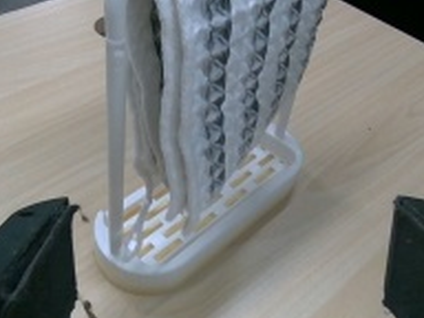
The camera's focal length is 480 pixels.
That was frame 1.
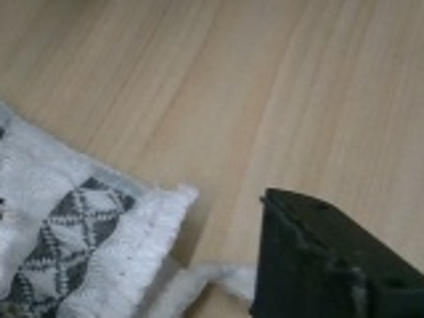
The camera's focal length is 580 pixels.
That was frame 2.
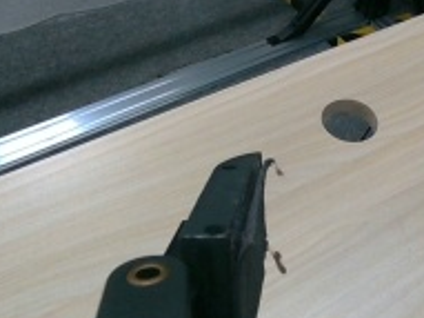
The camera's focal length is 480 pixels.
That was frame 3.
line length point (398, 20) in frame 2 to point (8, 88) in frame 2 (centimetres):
10
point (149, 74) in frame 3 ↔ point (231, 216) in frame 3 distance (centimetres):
132
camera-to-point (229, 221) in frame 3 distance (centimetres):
8
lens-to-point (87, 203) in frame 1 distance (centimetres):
32
